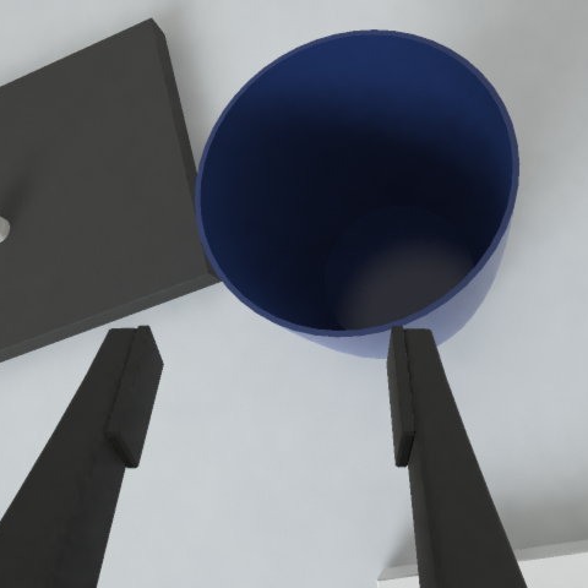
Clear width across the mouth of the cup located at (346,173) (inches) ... 3.2 inches
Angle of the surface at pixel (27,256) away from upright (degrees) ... 90°
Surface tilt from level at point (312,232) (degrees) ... 81°
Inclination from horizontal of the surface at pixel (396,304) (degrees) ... 0°
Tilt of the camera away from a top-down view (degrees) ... 23°
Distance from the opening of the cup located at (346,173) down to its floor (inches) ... 3.9 inches
